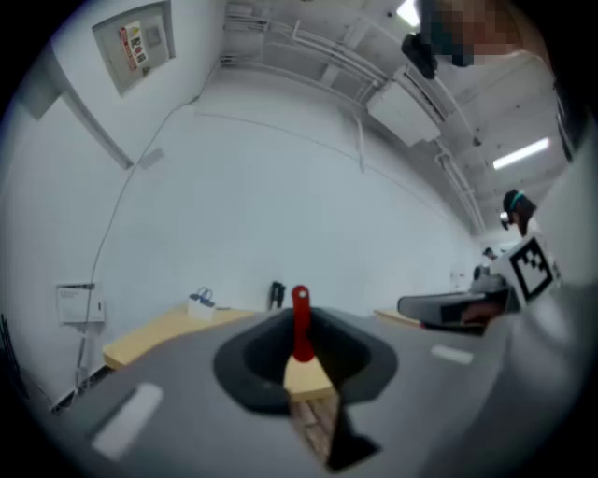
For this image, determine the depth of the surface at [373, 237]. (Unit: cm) approximately 113.9cm
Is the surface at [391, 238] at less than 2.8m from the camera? yes
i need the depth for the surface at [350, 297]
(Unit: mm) approximately 979mm
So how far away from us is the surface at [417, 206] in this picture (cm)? approximately 153.6cm
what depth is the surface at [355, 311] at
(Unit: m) approximately 0.978m
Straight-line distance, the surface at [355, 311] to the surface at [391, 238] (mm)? approximately 774mm
